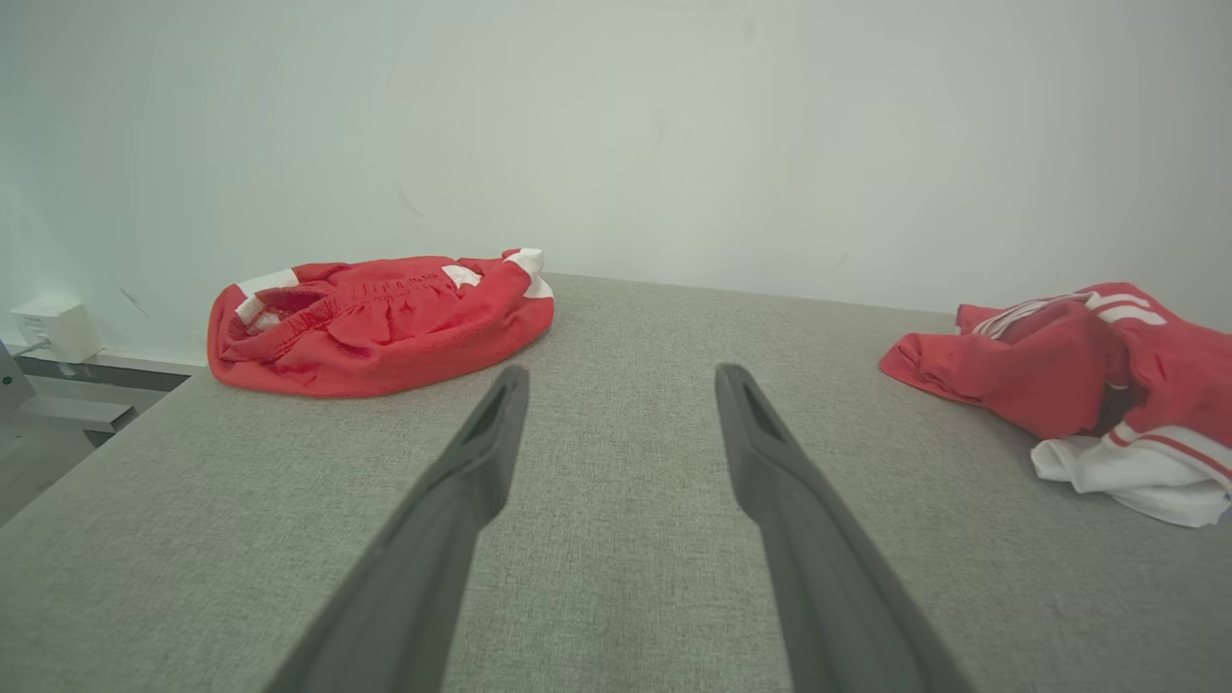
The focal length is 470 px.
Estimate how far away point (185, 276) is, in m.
0.657
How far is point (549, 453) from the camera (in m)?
0.253
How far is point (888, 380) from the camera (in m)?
0.338
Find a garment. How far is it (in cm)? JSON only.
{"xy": [382, 325], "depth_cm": 28.7}
